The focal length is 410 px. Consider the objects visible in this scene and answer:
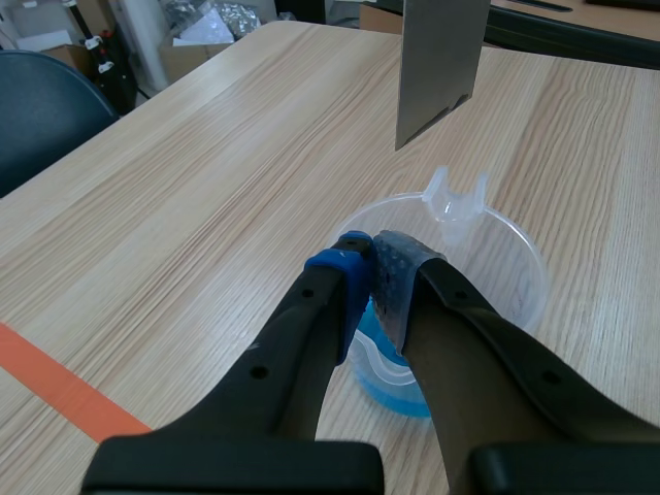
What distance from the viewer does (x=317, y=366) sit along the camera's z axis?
0.085 metres

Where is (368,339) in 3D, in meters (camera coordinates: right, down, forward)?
(0.015, 0.037, 0.177)

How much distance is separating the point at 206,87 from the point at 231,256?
0.279 m

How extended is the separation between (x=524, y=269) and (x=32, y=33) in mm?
2391

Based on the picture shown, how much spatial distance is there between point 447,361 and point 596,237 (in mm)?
259

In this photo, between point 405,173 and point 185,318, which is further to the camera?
point 405,173

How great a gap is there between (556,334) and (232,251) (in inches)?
8.76

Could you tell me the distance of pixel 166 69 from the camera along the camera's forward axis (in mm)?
1970

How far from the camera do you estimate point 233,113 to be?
0.432 m

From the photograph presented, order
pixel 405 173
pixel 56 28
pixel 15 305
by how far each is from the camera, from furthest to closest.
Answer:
pixel 56 28, pixel 405 173, pixel 15 305

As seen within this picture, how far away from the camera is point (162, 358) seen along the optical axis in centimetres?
24.7

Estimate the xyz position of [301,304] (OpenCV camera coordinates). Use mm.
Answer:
(-7, 10, 85)

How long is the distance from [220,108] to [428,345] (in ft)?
1.366

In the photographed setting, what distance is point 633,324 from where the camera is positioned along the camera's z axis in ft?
0.790

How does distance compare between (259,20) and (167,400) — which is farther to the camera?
(259,20)

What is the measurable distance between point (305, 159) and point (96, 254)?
18.9 cm

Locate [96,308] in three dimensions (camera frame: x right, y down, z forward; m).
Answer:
(-0.161, 0.037, 0.274)

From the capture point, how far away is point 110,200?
0.349 meters

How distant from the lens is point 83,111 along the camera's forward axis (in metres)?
0.445

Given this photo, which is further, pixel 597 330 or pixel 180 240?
pixel 180 240

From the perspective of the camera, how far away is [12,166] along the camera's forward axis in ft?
1.416

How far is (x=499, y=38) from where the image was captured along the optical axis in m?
0.542

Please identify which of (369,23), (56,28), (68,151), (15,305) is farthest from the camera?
(56,28)
